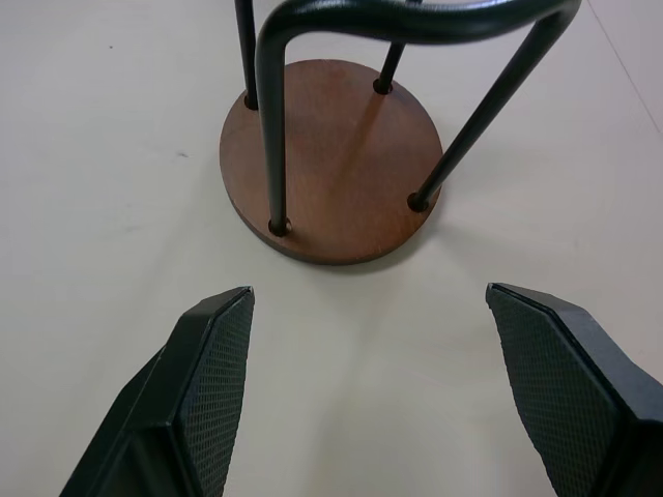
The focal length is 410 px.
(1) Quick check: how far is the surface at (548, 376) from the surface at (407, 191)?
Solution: 12.2 centimeters.
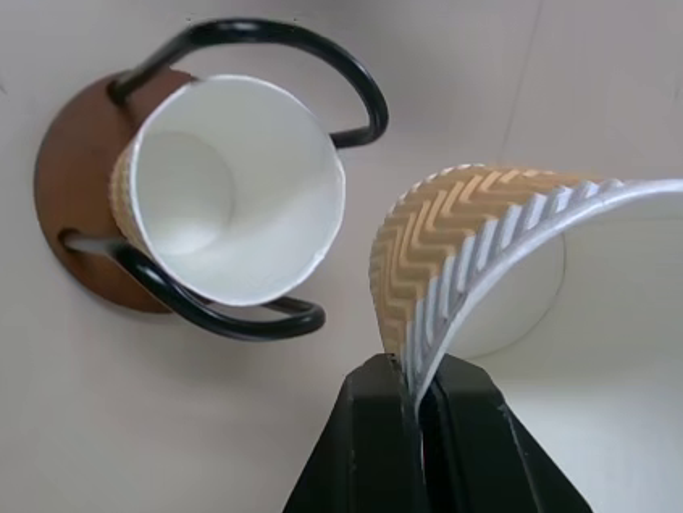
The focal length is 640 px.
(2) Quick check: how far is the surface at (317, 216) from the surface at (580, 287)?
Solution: 11.9 centimeters.
